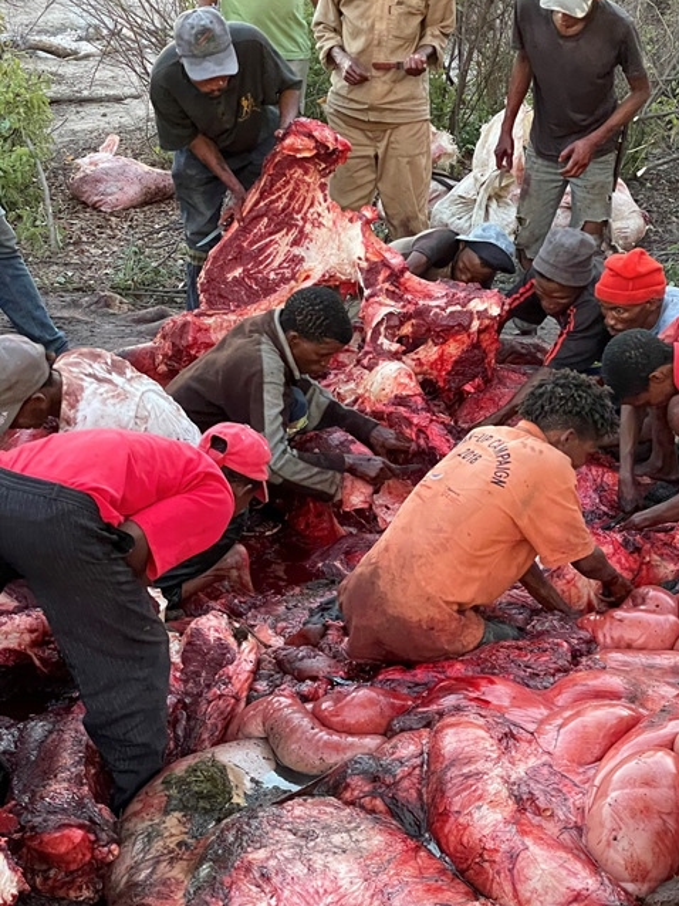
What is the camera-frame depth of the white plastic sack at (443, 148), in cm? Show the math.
Opposite edges: (445, 130), (445, 171)
Actual size across the line of sight: about 34.3 cm
Size in pixels = 171 - 130 = 41 px
Focal length: about 1060 px
Depth = focal length * actual size / size in pixels = 1060 * 34.3 / 41 = 886.8 cm
